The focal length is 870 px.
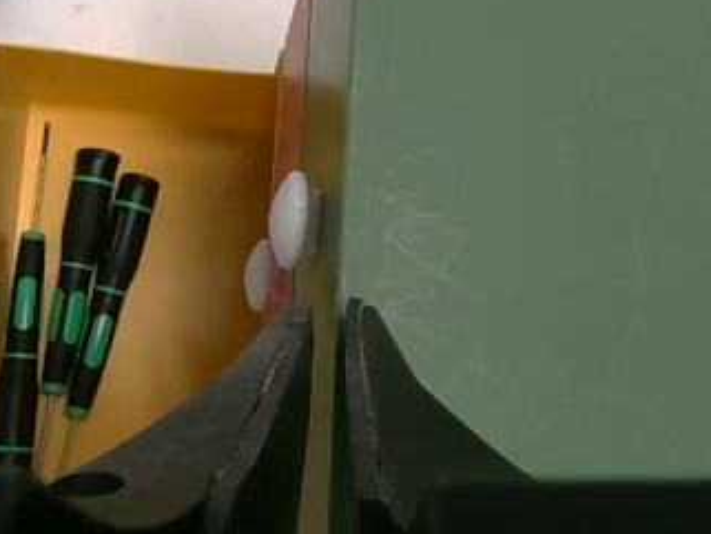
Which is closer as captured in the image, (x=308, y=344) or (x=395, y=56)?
(x=308, y=344)

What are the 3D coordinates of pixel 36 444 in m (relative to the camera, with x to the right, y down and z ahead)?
(-0.124, 0.069, 0.341)

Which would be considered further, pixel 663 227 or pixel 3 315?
pixel 3 315

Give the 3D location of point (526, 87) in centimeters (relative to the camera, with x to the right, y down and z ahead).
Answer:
(3.4, -3.6, 17.2)

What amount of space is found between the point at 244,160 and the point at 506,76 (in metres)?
0.224

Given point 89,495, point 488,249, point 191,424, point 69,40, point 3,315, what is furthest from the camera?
point 69,40

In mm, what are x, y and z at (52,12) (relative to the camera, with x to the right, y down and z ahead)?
(-133, -112, 376)

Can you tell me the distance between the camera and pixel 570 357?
164 mm

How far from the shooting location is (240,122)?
0.371 metres

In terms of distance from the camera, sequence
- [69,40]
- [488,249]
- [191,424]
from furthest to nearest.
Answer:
[69,40], [488,249], [191,424]

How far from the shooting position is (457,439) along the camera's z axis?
0.090 metres

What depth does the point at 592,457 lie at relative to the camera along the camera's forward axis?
16.1 cm

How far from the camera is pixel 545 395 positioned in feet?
0.529

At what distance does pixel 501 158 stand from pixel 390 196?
0.080ft

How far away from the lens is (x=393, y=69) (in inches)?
6.53

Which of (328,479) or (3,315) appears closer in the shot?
(328,479)

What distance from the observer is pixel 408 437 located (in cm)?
9.0

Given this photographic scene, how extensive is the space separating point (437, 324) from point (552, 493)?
124mm

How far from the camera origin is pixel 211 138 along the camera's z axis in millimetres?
378

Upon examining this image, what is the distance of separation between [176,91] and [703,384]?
0.793 feet

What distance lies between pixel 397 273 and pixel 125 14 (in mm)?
275

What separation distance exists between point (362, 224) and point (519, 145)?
1.45 inches

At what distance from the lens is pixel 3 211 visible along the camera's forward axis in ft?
1.119
